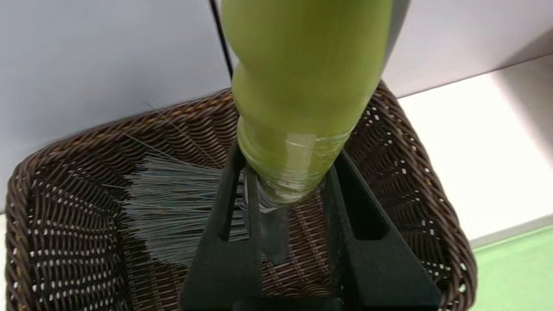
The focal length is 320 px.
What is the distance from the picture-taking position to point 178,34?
191 mm

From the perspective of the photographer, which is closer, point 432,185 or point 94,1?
point 94,1

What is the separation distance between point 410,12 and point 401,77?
0.097m

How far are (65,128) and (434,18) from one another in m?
0.298

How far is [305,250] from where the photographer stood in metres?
0.302

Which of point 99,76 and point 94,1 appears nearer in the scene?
point 94,1

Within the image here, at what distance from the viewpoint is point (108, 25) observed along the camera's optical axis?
0.170 meters

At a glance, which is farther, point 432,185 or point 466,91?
point 466,91

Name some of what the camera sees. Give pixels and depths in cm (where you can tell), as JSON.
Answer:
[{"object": "green handle", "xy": [309, 55]}, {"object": "bristles", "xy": [170, 206]}, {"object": "basket", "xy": [19, 180], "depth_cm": 23.1}]

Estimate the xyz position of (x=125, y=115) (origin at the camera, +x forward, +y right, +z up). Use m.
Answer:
(0.244, -0.117, 0.031)

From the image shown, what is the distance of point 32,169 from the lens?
0.233m

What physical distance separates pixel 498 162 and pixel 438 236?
173 millimetres

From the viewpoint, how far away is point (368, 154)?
277 millimetres

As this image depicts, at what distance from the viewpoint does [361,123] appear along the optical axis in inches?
10.89

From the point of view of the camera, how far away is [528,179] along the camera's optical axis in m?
0.333

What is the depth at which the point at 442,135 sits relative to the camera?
1.157ft

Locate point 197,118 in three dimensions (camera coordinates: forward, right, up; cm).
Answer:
(25.3, -6.3, 2.9)

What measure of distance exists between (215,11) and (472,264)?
0.222m
